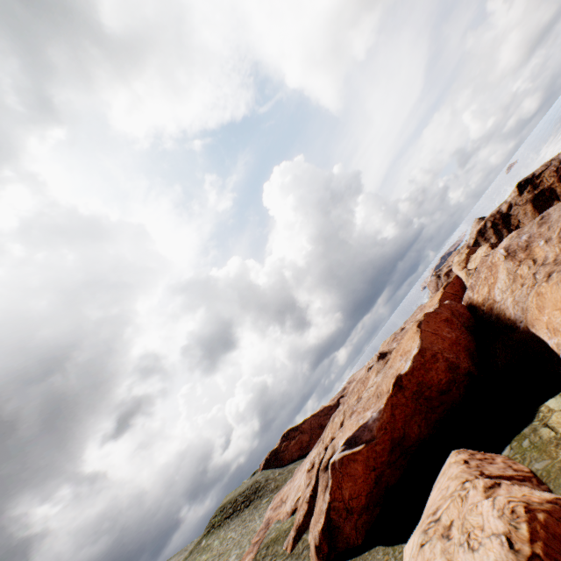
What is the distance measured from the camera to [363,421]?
28906mm

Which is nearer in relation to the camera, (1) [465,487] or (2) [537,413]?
(1) [465,487]

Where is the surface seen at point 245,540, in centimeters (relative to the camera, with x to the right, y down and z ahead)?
(-491, 3686, 3978)

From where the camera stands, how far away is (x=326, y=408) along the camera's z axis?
74.9 metres

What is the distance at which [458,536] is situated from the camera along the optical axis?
42.6 feet

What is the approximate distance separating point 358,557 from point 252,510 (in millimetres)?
36683

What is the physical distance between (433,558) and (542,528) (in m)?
5.48

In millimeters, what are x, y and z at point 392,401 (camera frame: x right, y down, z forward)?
(11524, 12427, 28922)

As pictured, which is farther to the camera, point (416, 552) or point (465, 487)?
point (465, 487)

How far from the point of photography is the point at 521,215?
60.6 m

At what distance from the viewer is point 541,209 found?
2263 inches

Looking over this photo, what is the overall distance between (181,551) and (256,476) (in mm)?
35796

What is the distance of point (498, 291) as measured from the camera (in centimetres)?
4078

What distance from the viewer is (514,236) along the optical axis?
3966cm

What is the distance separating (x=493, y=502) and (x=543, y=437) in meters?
11.2

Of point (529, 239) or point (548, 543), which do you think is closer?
point (548, 543)

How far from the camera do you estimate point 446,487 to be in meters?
17.0

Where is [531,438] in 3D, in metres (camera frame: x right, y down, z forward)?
(17.67, 11.13, 19.73)

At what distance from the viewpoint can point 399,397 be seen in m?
29.6

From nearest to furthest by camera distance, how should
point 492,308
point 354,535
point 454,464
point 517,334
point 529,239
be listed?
point 454,464 < point 354,535 < point 517,334 < point 529,239 < point 492,308

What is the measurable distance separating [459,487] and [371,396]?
886 inches

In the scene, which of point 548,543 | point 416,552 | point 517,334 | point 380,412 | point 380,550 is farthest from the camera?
point 517,334

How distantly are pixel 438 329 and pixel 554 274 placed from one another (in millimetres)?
12757
